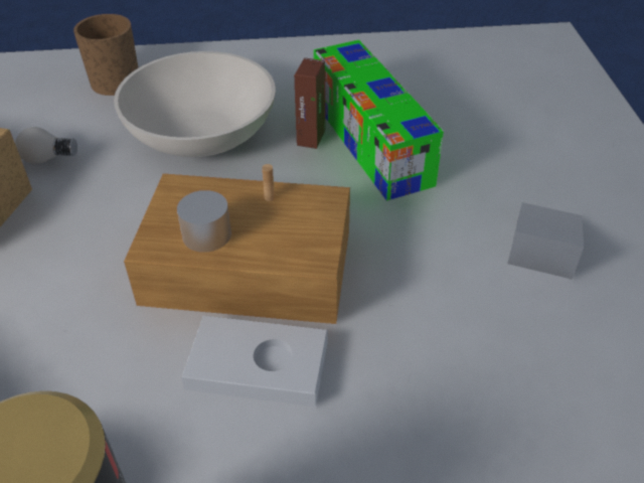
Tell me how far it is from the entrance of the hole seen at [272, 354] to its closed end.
7 millimetres.

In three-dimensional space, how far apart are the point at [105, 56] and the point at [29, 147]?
111 millimetres.

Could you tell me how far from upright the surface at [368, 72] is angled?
90°.

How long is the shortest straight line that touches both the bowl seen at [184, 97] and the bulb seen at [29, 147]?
38 millimetres.

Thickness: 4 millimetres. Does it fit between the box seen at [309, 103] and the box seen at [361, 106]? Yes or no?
Yes.

